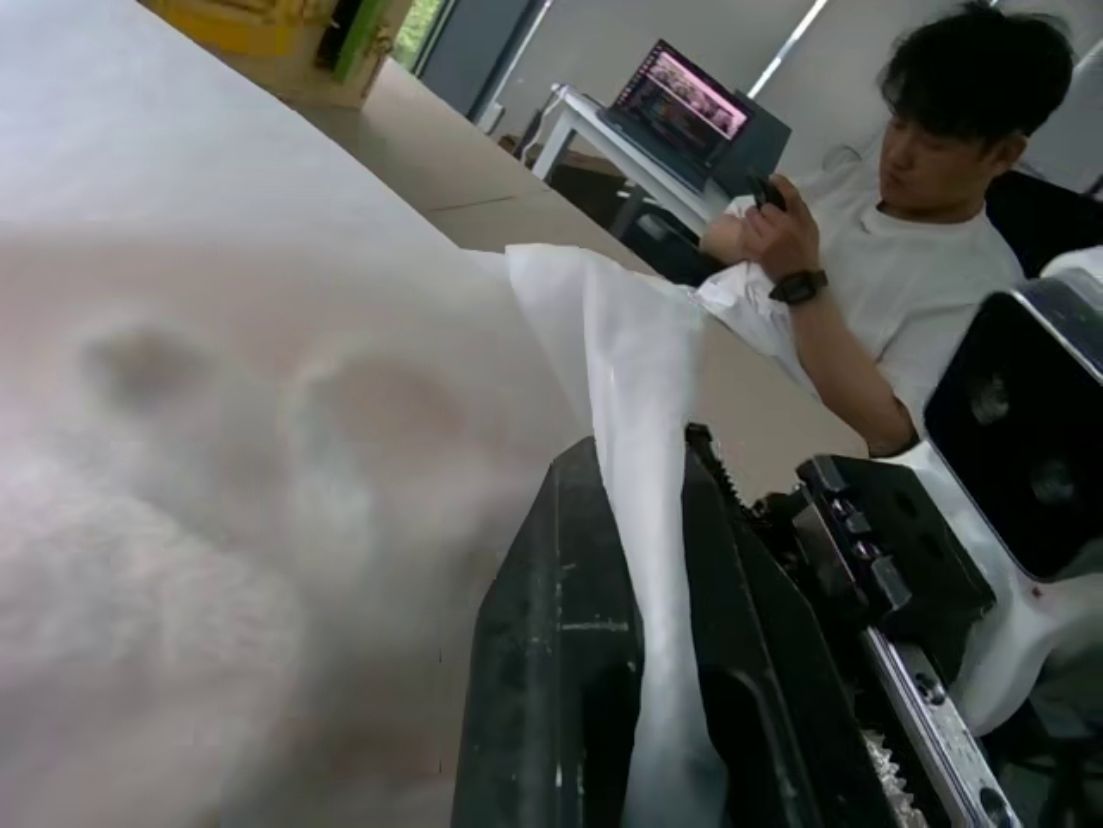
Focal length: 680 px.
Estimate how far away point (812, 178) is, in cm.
104.0
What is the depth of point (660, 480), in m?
0.07
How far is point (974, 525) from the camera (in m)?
0.13
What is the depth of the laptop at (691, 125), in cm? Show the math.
True span: about 24.3 cm
Edges: (633, 80), (725, 152)
Apparent span = sqrt((725 - 633)^2 + (152 - 80)^2) = 117 px
Depth = focal length * true span / apparent span = 680 * 24.3 / 117 = 141.2 cm
